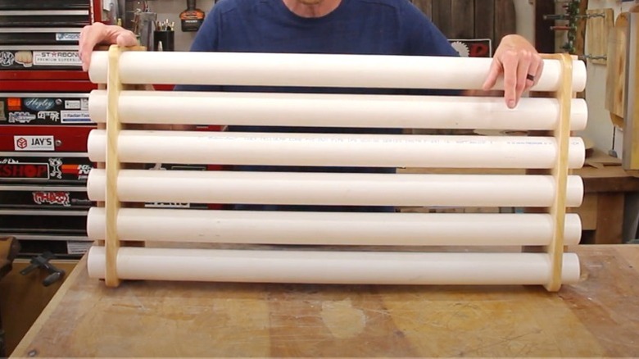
I need the length of the wooden vertical frame piece seen at (112,166). A rough figure will do. Use a full sentence. The estimated length of the wooden vertical frame piece seen at (112,166) is 0.4 m.
I need the length of the white pvc pipe seen at (334,111). A rough figure will do. Use a full sentence. The estimated length of the white pvc pipe seen at (334,111) is 0.8 m.
From where this photo was taken, how far away is the wooden vertical frame piece seen at (112,166)? A rough figure will do. Use a full sentence. The distance from the camera to the wooden vertical frame piece seen at (112,166) is 1.8 m.
Is the breadth of the white pvc pipe seen at (334,111) smaller than 0.035 m? (yes/no) No.
